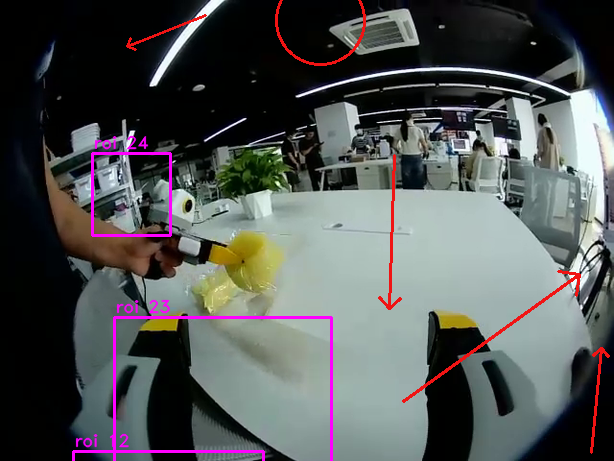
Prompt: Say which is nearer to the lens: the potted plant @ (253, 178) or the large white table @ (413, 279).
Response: the large white table

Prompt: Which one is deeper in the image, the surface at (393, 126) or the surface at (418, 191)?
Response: the surface at (393, 126)

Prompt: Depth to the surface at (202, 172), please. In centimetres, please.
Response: 554.8 cm

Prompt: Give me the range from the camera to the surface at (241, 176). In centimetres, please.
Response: 86.4 cm

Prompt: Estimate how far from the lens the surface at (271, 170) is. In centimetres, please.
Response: 91.2 cm

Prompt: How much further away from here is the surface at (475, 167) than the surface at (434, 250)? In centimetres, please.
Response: 127.1 cm

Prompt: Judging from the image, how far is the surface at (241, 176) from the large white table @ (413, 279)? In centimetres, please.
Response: 79.5 cm

